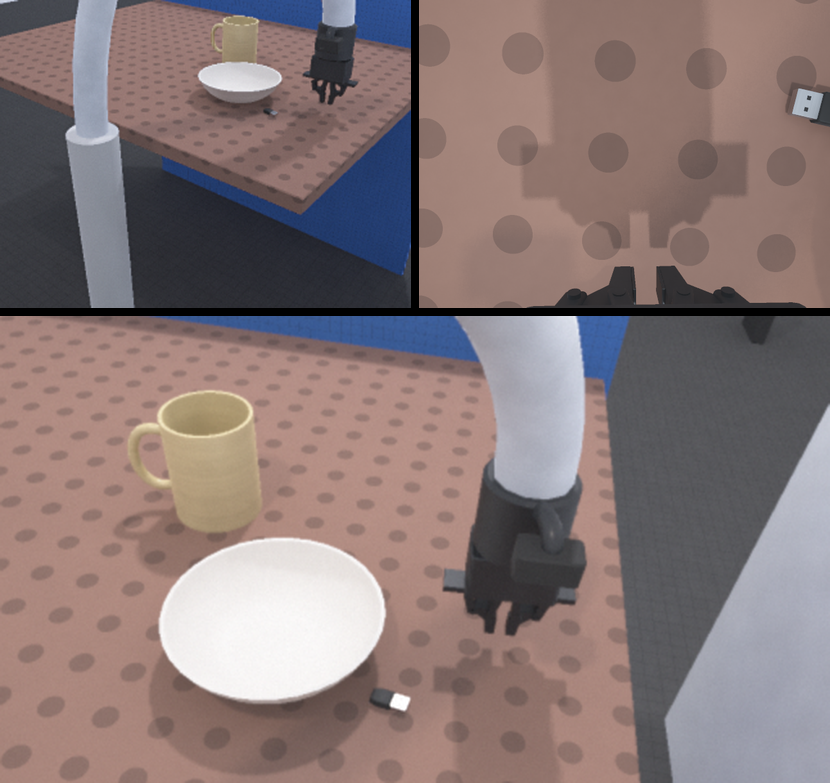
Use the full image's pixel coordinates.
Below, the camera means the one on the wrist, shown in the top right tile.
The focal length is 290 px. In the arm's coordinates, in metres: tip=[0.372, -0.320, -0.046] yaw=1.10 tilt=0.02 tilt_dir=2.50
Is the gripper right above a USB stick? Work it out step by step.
USB stick: pixel (810, 106)
Spot straight below the gripper: (641, 260)
Error right in the picture: about 0.076 m
Error up in the picture: about 0.075 m
Picture right, in the arm's axes = (cos(yaw), sin(yaw)) = (cos(1.10), sin(1.10)) = (0.454, 0.891)
Picture up, in the arm's axes = (-sin(yaw), cos(yaw)) = (-0.891, 0.454)
Move = error right * picture right + error up * picture up = 0.076 * (0.454, 0.891) + 0.075 * (-0.891, 0.454) = (-0.032, 0.102) m
New position = tip + move = (0.372, -0.320) + (-0.032, 0.102) = (0.340, -0.218) m
Distance to move = sqrt((-0.032)^2 + 0.102^2) = 0.107 m
Lined up (within 0.02 m)? 0.107 >= 0.02, so no
